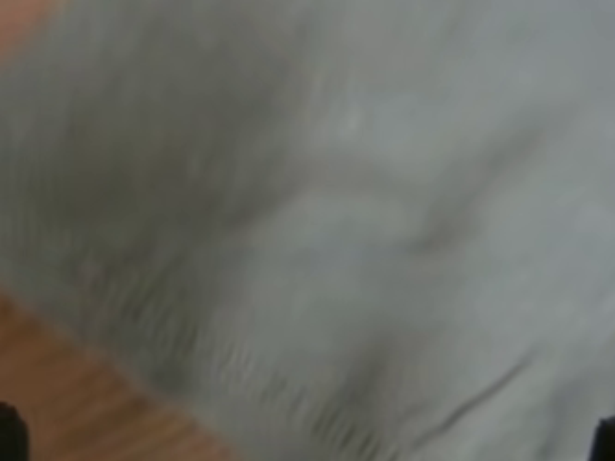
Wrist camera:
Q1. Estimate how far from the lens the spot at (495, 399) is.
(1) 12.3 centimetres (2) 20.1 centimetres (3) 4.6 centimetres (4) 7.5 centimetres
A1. 2

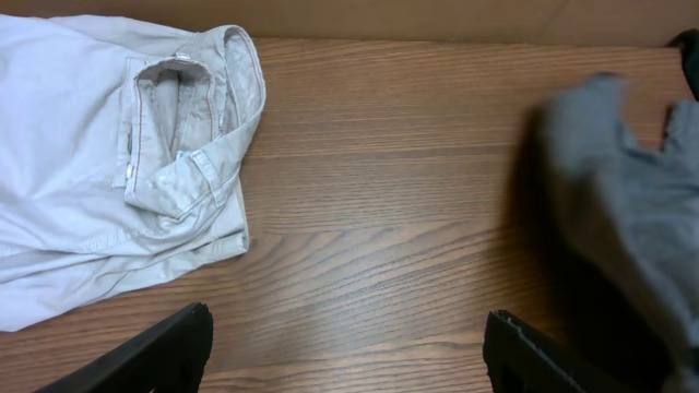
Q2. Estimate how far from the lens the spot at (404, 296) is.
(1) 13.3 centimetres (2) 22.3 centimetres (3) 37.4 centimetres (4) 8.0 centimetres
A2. 3

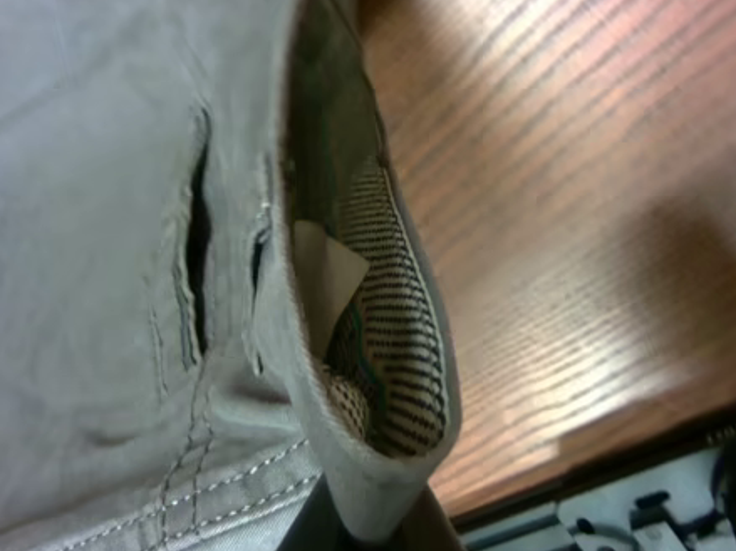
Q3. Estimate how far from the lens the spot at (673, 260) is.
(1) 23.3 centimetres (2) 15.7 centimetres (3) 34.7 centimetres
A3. 1

